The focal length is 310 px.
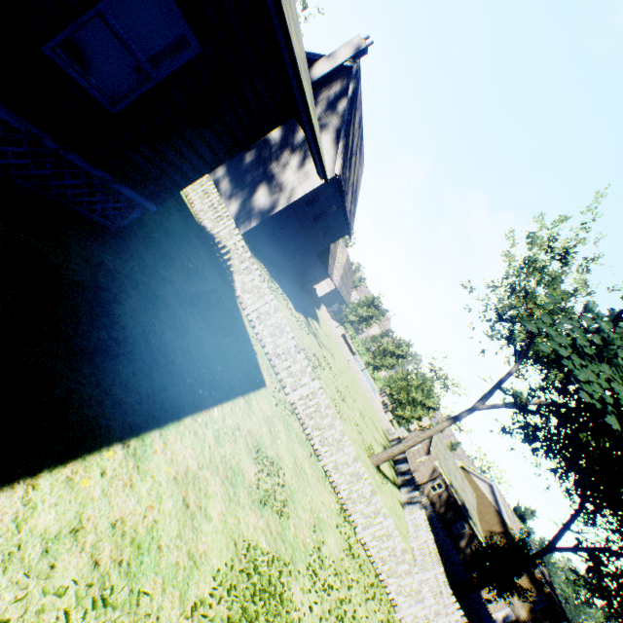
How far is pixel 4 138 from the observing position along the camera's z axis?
428 centimetres

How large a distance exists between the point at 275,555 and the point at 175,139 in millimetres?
7752

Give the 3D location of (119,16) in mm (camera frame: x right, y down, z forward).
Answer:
(-4470, -6869, 7242)

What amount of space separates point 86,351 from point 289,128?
19287 mm

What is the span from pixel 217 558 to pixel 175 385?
2.83m

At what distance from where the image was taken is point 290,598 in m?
5.52

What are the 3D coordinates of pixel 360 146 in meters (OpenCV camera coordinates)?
(3.93, -13.18, 24.89)

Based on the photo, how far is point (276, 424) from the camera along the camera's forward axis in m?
9.16

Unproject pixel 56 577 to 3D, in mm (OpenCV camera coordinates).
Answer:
(-2338, 2446, 2861)

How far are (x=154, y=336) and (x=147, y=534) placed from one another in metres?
3.35

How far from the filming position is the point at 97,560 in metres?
3.23

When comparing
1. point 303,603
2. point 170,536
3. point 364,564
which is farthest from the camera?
point 364,564

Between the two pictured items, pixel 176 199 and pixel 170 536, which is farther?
pixel 176 199

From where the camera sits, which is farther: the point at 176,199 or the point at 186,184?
the point at 176,199

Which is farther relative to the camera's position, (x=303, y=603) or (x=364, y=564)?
(x=364, y=564)

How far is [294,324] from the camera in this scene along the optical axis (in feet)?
65.2

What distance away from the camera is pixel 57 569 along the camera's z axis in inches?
114

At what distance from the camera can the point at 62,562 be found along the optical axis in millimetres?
2959

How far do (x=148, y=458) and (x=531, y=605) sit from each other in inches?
2024

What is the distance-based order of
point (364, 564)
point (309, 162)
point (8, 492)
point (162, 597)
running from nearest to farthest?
point (8, 492) < point (162, 597) < point (364, 564) < point (309, 162)

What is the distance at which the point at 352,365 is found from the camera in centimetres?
3866

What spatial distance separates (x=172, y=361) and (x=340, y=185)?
53.0 ft

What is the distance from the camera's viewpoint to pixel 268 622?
15.7 feet
